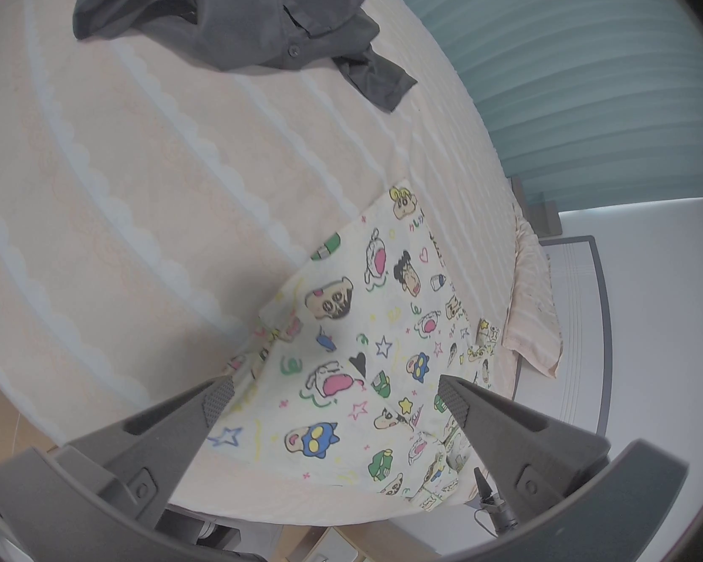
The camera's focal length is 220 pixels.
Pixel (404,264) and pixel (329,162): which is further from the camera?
Pixel (404,264).

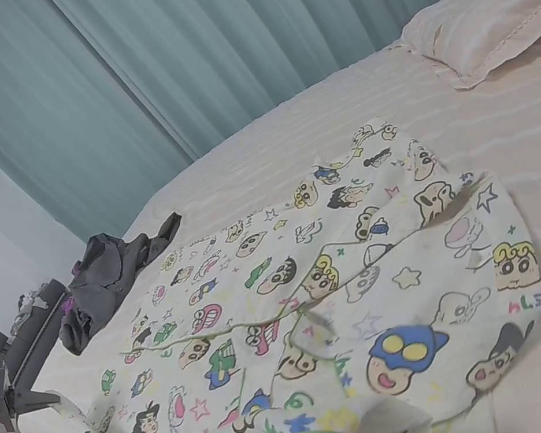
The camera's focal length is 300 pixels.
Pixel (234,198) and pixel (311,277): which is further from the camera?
Pixel (234,198).

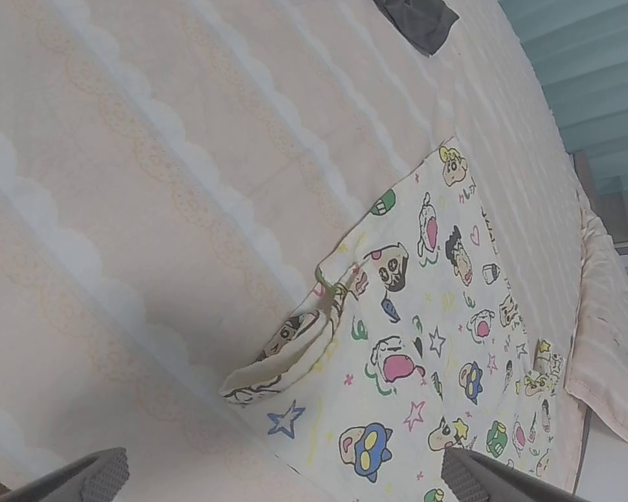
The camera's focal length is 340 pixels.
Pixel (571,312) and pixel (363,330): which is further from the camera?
Pixel (571,312).

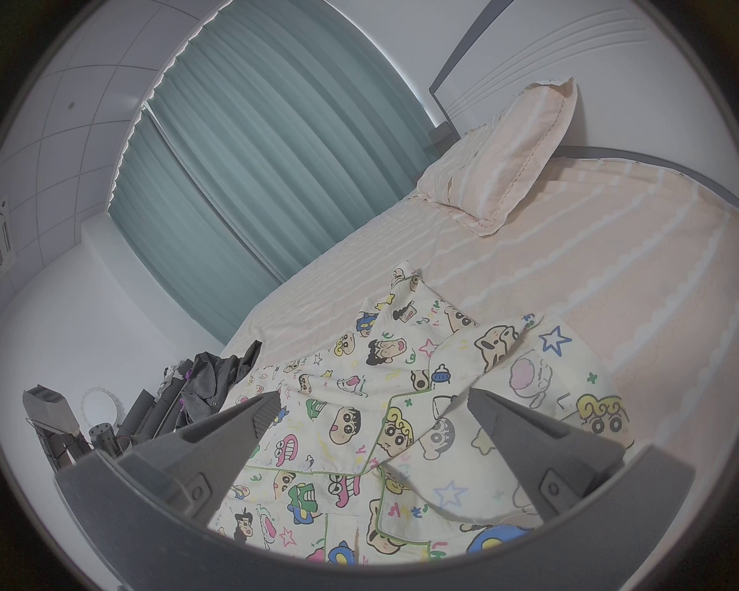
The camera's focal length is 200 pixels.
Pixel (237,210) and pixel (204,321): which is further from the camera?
Pixel (204,321).

